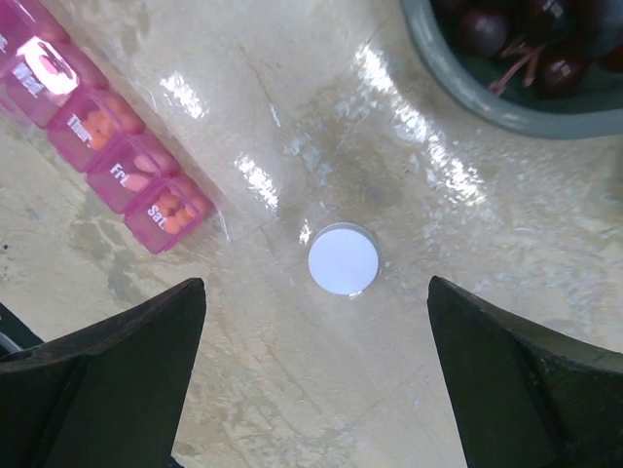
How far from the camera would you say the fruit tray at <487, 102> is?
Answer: 13.2 cm
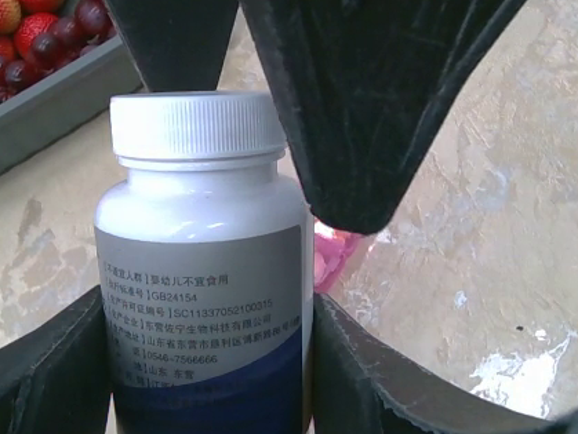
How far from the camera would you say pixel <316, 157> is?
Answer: 7.6 cm
